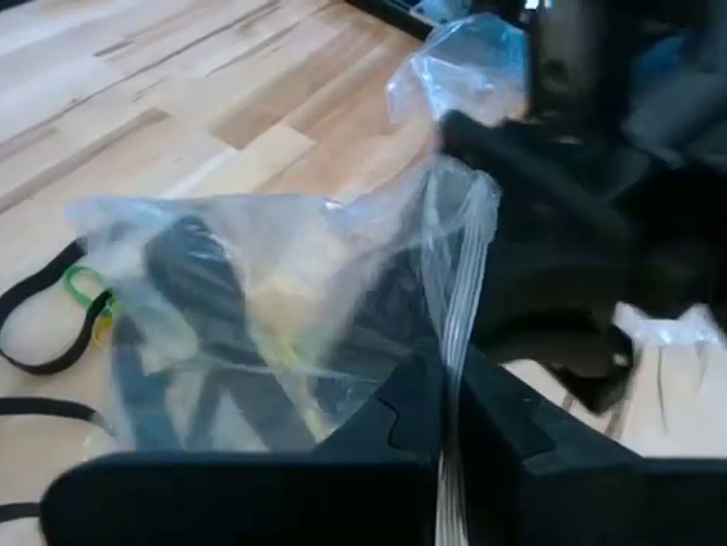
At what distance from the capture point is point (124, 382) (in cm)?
28.0

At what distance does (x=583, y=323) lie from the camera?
0.430 ft

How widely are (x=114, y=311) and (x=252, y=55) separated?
30.1 cm

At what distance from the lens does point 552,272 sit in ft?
0.38

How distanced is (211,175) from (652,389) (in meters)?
0.36

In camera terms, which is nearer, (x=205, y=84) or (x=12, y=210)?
(x=12, y=210)

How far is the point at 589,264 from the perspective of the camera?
113 millimetres

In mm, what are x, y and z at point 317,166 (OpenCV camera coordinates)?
(-38, -89, 412)

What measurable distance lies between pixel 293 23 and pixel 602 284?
1.676 feet

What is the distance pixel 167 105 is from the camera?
16.70 inches

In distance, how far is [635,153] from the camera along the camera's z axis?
0.11 metres

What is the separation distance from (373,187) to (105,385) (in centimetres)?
24.1

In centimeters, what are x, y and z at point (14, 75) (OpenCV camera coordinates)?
(-28.8, -16.3, 41.5)

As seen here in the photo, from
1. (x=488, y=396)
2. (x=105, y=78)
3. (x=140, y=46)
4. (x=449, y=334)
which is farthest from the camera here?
(x=140, y=46)

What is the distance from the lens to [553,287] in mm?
119

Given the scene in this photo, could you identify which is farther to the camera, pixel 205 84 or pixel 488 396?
pixel 205 84

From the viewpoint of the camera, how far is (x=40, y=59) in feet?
1.41
